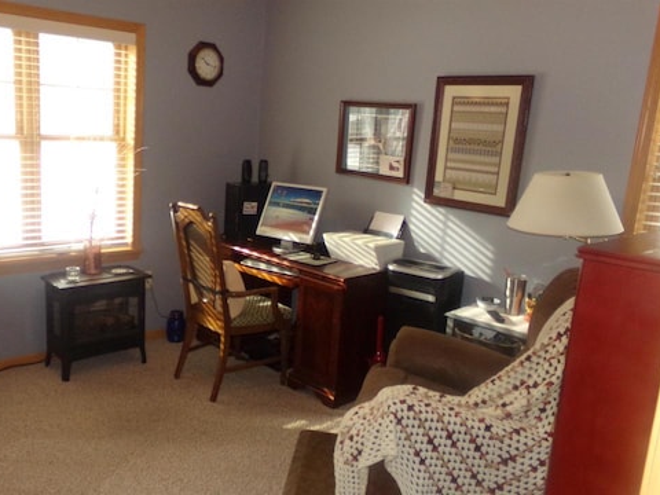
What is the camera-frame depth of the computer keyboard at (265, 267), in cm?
357.4
